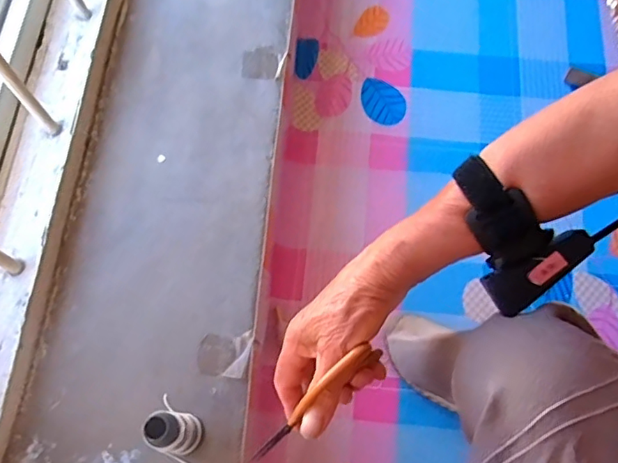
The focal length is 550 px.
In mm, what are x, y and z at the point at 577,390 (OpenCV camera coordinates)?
(151, 90, 303)

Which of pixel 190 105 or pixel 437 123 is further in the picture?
pixel 437 123

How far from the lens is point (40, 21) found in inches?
26.10

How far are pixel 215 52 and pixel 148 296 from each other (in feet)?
1.08

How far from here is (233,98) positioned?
679 mm

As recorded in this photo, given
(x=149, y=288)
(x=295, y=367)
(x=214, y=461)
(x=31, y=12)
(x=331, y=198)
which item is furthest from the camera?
(x=331, y=198)

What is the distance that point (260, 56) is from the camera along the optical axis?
0.70 meters

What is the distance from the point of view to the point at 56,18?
0.67 m

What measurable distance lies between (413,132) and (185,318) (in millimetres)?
449

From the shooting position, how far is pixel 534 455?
1.005ft

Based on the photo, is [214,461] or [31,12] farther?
[31,12]

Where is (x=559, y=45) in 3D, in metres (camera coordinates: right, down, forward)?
(0.396, -0.294, 0.856)

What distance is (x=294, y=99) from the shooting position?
2.769ft

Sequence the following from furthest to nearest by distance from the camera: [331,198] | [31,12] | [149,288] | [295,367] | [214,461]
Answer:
[331,198] > [31,12] > [149,288] > [214,461] > [295,367]

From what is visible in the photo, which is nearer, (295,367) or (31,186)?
(295,367)

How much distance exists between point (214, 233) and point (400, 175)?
1.048 ft

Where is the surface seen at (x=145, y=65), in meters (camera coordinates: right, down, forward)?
(-0.209, -0.213, 0.701)

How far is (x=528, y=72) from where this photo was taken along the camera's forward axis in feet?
2.78

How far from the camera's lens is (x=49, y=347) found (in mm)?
579

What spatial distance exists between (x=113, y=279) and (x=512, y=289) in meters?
0.42

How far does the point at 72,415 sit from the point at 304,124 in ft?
1.66

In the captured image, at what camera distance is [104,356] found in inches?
22.54

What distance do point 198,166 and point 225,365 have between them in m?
0.24
